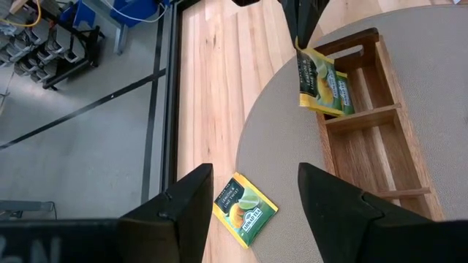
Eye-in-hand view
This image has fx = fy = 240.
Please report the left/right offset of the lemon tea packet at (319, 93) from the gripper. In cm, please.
right by 7.4

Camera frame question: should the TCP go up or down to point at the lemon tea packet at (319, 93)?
up

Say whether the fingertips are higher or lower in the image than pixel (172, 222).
higher

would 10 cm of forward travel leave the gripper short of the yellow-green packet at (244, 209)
yes

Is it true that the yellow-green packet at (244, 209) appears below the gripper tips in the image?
yes

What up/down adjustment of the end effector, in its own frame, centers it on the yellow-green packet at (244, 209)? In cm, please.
down by 13.9

